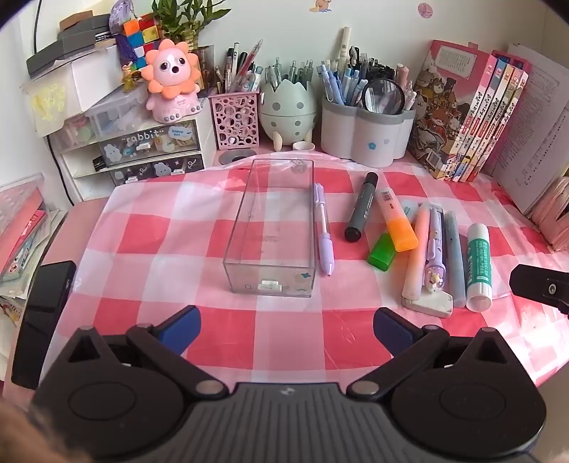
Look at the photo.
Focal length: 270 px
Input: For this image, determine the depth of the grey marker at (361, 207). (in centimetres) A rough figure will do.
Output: ~29 cm.
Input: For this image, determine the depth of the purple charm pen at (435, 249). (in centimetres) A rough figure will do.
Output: ~23 cm.
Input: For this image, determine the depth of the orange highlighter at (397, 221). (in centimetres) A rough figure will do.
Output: ~25 cm.
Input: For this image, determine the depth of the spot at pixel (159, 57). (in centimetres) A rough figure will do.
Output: ~22 cm.
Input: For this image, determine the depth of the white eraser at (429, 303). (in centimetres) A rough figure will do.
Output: ~21 cm.
